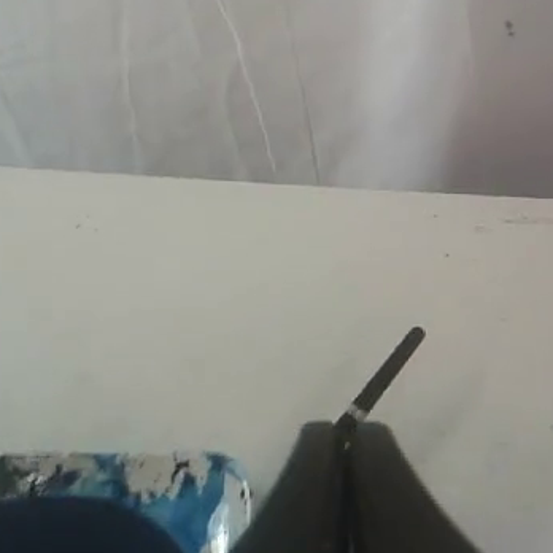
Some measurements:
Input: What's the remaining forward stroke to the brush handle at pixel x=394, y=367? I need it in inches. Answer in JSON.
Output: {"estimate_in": 9.6}
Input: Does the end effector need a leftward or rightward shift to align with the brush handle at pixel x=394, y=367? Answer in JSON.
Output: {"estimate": "right"}
